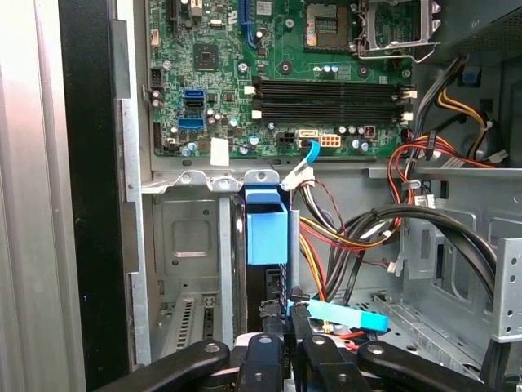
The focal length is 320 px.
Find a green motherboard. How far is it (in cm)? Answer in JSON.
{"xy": [213, 48], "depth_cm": 29.2}
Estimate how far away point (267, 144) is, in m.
0.306
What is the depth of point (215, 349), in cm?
10.5
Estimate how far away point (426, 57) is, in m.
0.302
